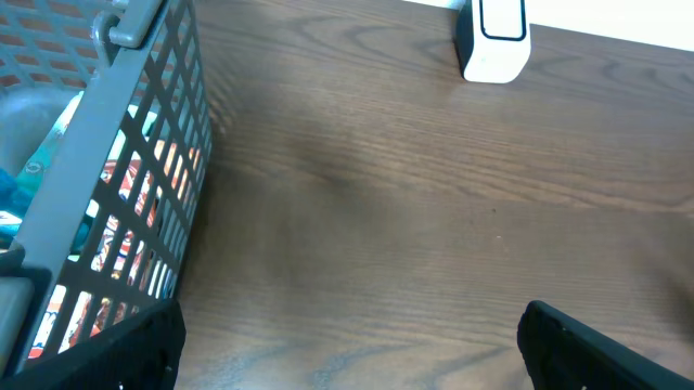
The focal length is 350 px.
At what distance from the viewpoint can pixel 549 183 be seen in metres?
0.484

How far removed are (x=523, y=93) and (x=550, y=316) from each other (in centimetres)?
54.7

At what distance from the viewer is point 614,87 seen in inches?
22.85

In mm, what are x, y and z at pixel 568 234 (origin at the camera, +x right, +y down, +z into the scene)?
(286, 52, 457)

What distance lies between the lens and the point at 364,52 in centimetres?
52.7

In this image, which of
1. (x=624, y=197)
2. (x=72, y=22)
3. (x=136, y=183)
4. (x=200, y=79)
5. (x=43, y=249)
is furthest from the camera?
(x=624, y=197)

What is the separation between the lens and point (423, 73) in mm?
529

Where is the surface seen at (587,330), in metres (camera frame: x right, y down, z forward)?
(0.050, 0.029, 0.073)

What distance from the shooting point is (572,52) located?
59.9cm

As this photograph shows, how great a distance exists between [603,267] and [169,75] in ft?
1.708

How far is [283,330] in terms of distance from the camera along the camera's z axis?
359mm

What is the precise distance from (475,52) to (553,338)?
0.484m

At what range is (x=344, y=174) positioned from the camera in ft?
1.445

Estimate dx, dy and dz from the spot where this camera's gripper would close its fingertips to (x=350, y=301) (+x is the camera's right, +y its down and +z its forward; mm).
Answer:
(2, 82, 286)

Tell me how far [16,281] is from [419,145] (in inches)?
17.05

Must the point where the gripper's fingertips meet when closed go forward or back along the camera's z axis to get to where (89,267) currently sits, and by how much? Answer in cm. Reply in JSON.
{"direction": "forward", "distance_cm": 6.0}

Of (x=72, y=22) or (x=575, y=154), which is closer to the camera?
(x=72, y=22)

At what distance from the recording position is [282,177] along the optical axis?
427 mm

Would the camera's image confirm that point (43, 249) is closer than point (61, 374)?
No

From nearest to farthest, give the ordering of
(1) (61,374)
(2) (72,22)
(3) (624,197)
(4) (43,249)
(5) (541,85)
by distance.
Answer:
1. (1) (61,374)
2. (4) (43,249)
3. (2) (72,22)
4. (3) (624,197)
5. (5) (541,85)

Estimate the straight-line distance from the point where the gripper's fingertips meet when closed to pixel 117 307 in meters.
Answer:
0.164

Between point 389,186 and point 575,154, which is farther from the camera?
point 575,154

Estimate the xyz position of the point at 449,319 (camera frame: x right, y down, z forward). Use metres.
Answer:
(0.111, 0.138, 0.391)

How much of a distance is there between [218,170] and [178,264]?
133mm

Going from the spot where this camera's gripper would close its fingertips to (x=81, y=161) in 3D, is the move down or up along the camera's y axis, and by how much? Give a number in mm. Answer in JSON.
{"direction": "up", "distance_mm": 45}

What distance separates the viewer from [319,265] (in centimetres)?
39.1

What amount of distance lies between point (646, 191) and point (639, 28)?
1.026 feet
